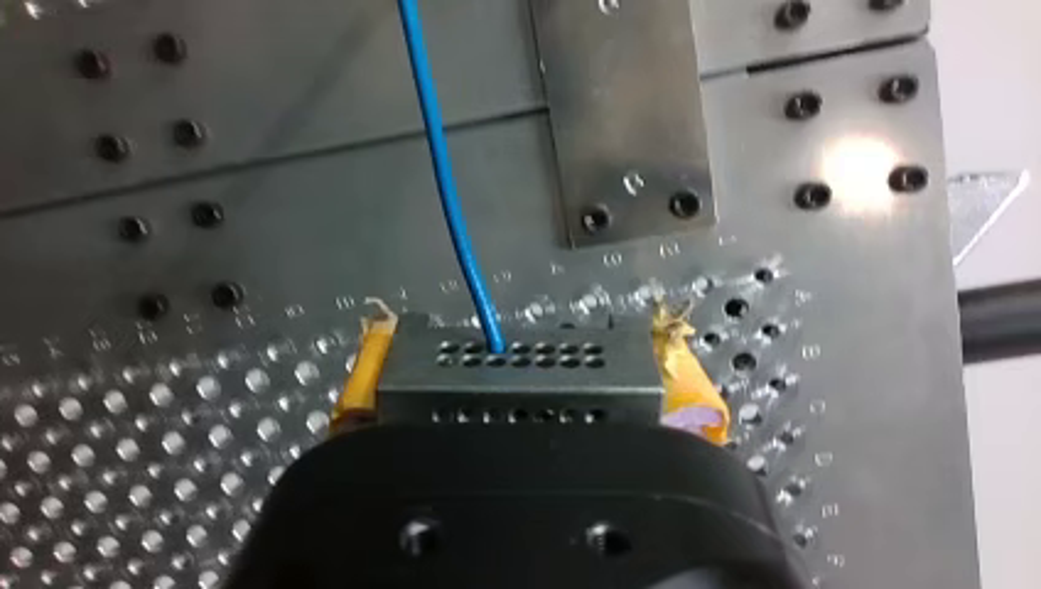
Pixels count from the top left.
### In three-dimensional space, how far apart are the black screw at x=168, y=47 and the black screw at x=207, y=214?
Roughly 6.1 cm.

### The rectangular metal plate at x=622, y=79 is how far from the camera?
Roughly 24.7 cm.

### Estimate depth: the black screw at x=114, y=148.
Roughly 27.7 cm.

